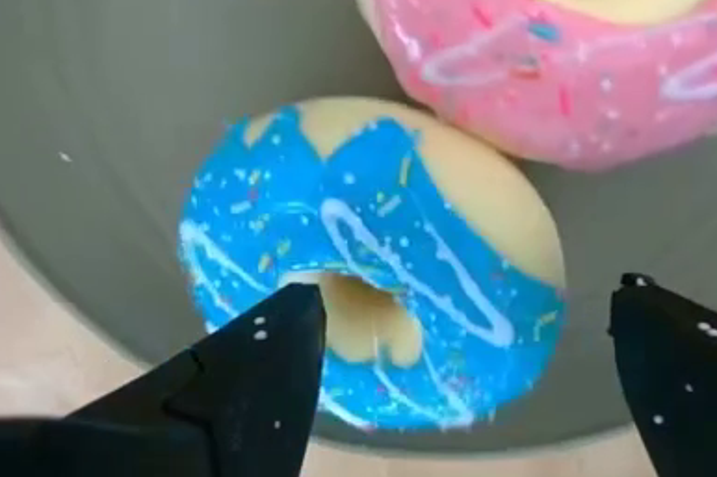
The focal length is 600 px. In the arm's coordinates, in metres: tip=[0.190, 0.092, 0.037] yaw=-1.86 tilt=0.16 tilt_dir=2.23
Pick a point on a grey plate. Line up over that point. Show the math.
Grey plate: pixel (56, 80)
Spot straight below the gripper: (466, 295)
Error right in the picture ≈ -0.092 m
Error up in the picture ≈ 0.027 m
Picture right, in the arm's axes = (cos(yaw), sin(yaw)) = (cos(-1.86), sin(-1.86)) = (-0.285, -0.958)
Picture up, in the arm's axes = (-sin(yaw), cos(yaw)) = (0.958, -0.285)
Move = error right * picture right + error up * picture up = -0.092 * (-0.285, -0.958) + 0.027 * (0.958, -0.285) = (0.052, 0.080) m
Target = tip + move = (0.190, 0.092) + (0.052, 0.080) = (0.242, 0.172) m
Length of the move = sqrt(0.052^2 + 0.080^2) = 0.095 m
Already lined up (within 0.02 m)? 0.095 >= 0.02, so no
